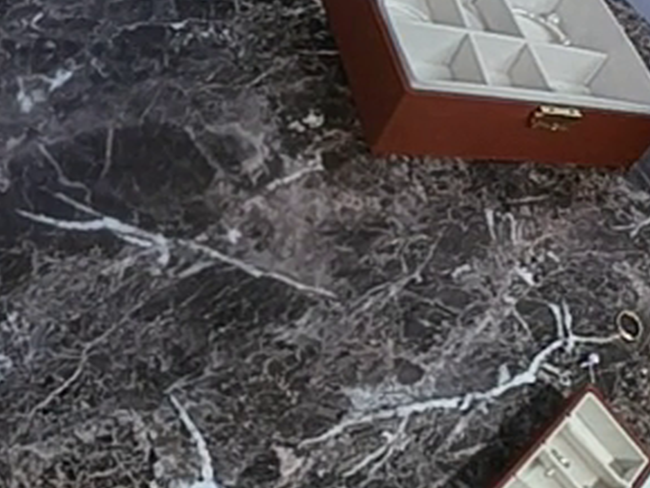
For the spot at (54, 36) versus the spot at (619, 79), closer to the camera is the spot at (54, 36).
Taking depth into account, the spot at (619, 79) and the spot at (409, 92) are 22.2 cm apart.
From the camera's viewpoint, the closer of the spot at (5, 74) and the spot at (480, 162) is the spot at (5, 74).
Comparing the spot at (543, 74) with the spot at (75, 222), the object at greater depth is the spot at (543, 74).
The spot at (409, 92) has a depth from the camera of 43.8 cm.
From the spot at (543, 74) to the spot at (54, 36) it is 33.7 cm.
